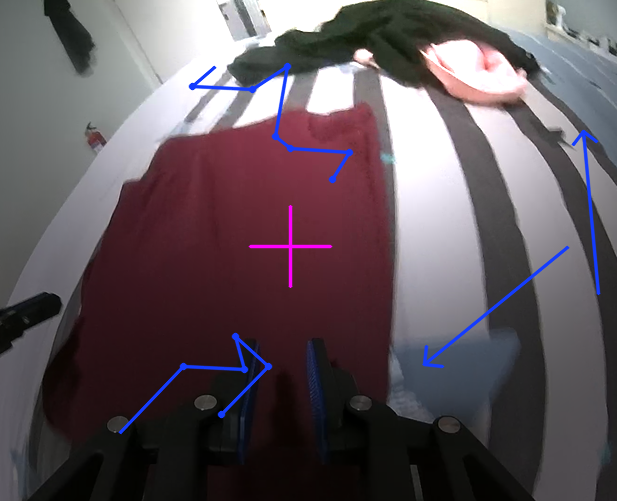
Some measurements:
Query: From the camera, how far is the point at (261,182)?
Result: approximately 0.260 metres
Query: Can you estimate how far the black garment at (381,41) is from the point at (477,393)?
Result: approximately 0.462 metres
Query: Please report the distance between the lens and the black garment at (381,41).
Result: approximately 0.355 metres
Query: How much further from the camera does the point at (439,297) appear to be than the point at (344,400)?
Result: approximately 0.087 metres
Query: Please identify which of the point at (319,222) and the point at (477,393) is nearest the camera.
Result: the point at (477,393)
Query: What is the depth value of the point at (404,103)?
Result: approximately 0.314 metres
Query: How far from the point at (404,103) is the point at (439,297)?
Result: approximately 0.260 metres
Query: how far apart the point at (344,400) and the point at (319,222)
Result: approximately 0.152 metres
